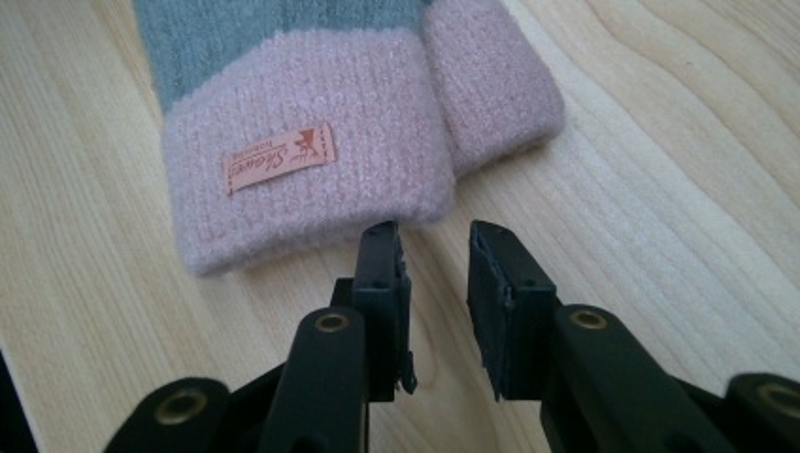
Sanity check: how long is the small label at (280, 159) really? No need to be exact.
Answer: Roughly 3 centimetres.
